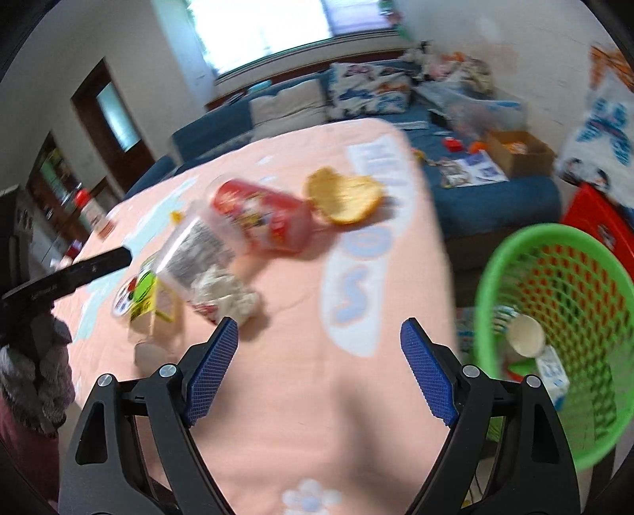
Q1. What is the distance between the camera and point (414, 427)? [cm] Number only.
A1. 12.5

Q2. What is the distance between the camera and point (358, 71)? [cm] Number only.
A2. 137.5

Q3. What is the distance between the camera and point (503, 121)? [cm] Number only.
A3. 68.7

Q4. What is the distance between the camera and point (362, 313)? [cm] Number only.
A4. 19.9

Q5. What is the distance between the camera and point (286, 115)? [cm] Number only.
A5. 159.8

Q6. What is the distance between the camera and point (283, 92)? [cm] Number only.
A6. 152.3

